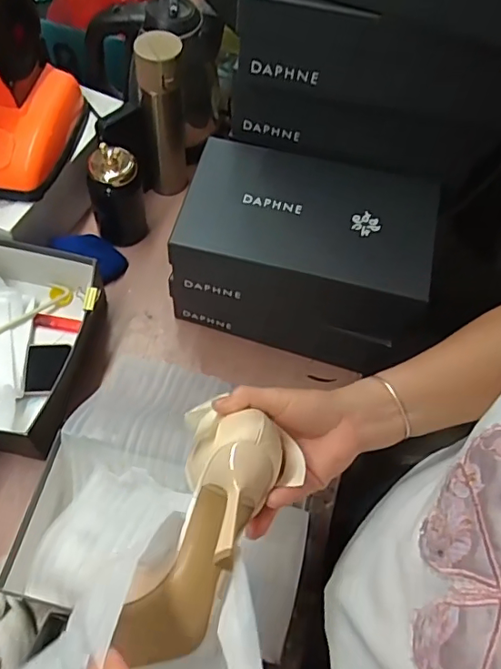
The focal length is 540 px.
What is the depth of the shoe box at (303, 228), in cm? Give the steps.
Opposite edges: (168, 242), (434, 240)
Physical size parallel to the image plane ≈ 33.5 cm
Size in pixels = √((434 - 168)² + (242 - 240)²) = 266 px
Depth = focal length · physical size / size in pixels = 540 · 33.5 / 266 = 68.0 cm
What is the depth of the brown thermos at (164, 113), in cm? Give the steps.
Opposite edges: (157, 30), (164, 195)
Physical size parallel to the image plane ≈ 24.9 cm
Size in pixels = √((164 - 157)² + (195 - 30)²) = 165 px
Depth = focal length · physical size / size in pixels = 540 · 24.9 / 165 = 81.5 cm
